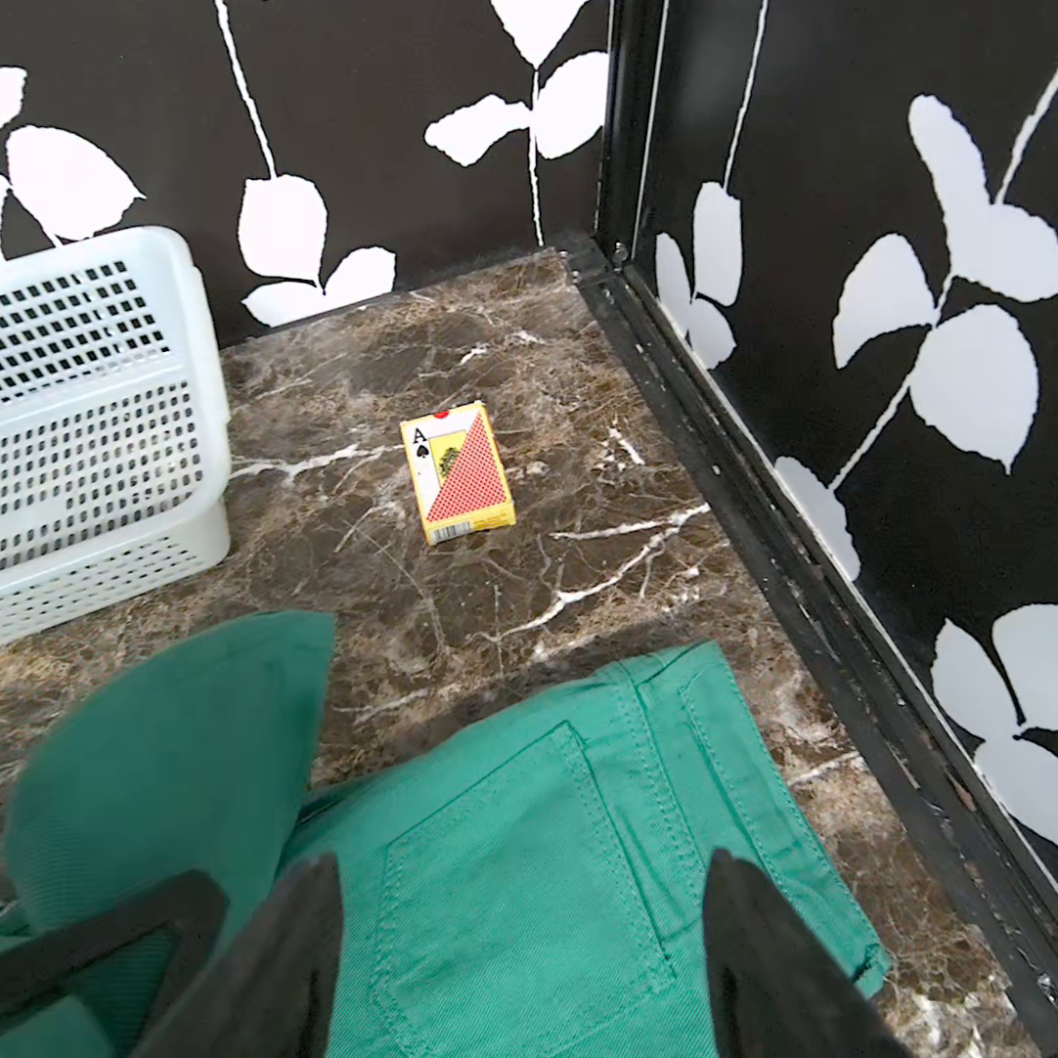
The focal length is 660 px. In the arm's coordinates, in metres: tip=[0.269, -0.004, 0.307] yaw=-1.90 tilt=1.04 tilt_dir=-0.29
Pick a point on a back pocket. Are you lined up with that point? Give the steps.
Back pocket: pixel (499, 936)
Where the gripper would land, going straight down: (553, 939)
Gap right in the picture ~ -0.027 m
Gap up in the picture ~ 0.001 m
Picture right, in the arm's axes = (cos(yaw), sin(yaw)) = (cos(-1.90), sin(-1.90)) = (-0.323, -0.946)
Picture up, in the arm's axes = (-sin(yaw), cos(yaw)) = (0.946, -0.323)
Move = gap right * picture right + gap up * picture up = -0.027 * (-0.323, -0.946) + 0.001 * (0.946, -0.323) = (0.010, 0.025) m
New position = tip + move = (0.269, -0.004) + (0.010, 0.025) = (0.279, 0.021) m
Distance to move = sqrt(0.010**2 + 0.025**2) = 0.027 m
Lined up (within 0.02 m)? 0.027 >= 0.02, so no
